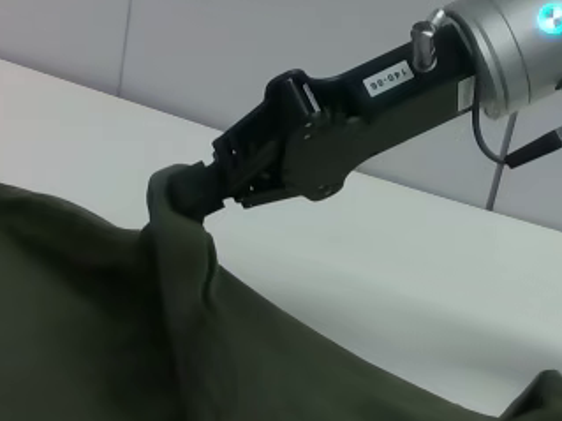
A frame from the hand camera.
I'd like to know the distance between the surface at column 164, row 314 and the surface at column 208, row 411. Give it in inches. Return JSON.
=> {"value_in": 3.1}
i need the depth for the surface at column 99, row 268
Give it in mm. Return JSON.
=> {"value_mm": 607}
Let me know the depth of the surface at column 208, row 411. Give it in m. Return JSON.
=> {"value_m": 0.487}
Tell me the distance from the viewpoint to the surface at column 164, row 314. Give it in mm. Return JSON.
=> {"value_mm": 551}
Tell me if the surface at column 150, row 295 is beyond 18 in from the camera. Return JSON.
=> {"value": true}
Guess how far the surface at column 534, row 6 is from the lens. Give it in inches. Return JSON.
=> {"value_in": 18.7}
